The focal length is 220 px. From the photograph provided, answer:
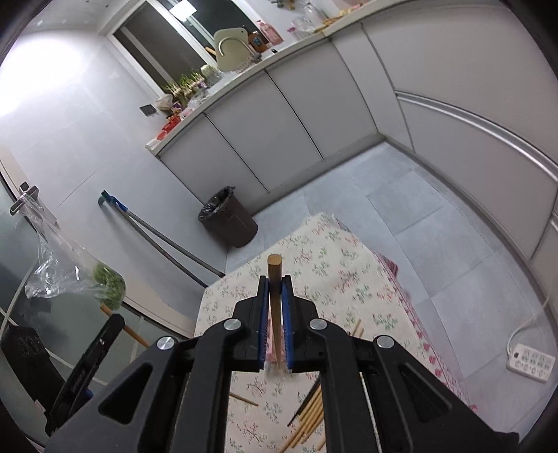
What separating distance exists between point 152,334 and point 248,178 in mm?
1029

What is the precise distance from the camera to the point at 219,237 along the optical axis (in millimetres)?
1380

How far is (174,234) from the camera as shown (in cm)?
102.3

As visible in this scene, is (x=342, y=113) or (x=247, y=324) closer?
(x=247, y=324)

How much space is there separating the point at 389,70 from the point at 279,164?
838 millimetres

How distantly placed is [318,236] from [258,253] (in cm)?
63.5

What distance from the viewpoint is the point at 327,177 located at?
4.226 feet

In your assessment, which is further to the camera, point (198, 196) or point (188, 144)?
point (198, 196)

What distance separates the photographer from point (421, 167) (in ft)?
2.851

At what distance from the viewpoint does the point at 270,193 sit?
139.0 centimetres

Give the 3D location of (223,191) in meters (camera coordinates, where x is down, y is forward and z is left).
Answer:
(-0.236, 1.275, 0.316)

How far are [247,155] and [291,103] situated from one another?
1.329ft

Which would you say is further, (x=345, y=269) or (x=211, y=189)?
(x=211, y=189)

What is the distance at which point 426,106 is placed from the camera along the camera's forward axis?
0.516m

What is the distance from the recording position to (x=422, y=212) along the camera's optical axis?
73.1 cm

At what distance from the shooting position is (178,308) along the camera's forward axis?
2.664 ft

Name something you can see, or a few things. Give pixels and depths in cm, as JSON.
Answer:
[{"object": "table", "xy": [349, 279], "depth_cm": 45.9}]

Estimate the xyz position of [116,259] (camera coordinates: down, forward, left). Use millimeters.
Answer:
(111, 644, 599)
